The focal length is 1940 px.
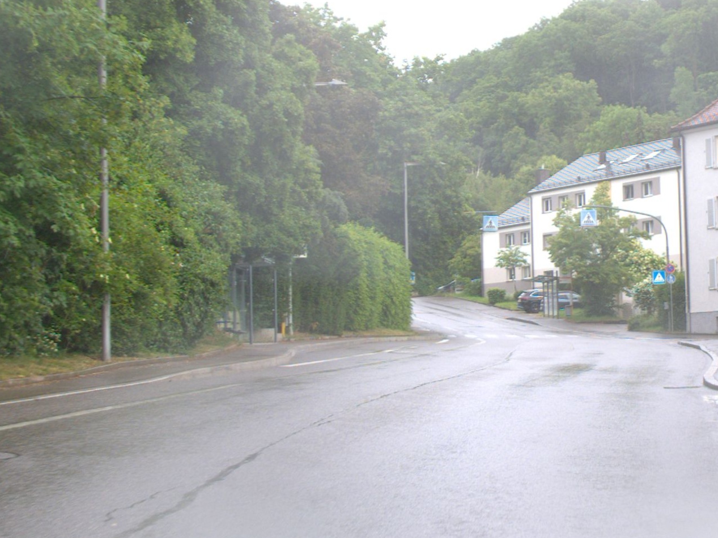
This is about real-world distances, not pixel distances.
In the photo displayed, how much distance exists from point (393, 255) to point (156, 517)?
66679mm

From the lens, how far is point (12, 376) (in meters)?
26.9

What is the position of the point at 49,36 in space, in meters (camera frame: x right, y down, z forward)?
(-4.30, -3.21, 27.14)

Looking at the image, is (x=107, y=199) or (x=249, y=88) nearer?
(x=107, y=199)

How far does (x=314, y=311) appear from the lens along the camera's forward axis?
62709mm

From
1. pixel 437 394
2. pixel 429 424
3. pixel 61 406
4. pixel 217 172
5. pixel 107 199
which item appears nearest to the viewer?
pixel 429 424

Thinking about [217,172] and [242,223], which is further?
[217,172]

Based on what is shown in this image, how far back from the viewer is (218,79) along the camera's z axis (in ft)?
141

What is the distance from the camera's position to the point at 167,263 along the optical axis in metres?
33.5

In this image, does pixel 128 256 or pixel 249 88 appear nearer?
pixel 128 256

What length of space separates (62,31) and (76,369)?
523 cm

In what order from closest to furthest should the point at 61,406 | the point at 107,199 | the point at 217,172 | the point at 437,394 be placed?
the point at 61,406 < the point at 437,394 < the point at 107,199 < the point at 217,172

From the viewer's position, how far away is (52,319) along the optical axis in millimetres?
30045

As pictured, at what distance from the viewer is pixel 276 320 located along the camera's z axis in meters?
58.8

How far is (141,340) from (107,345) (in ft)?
3.16

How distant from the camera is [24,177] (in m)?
27.7

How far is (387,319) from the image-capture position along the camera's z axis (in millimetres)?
77560

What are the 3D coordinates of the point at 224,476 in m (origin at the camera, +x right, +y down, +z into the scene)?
(-1.01, 1.54, 14.54)

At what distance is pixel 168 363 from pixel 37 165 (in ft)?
17.1

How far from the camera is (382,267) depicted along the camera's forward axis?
252 ft

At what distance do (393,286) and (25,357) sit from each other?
49400 millimetres

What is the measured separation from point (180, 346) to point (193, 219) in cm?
320

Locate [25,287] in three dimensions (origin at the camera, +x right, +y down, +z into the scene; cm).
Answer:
(-489, 27, 2858)
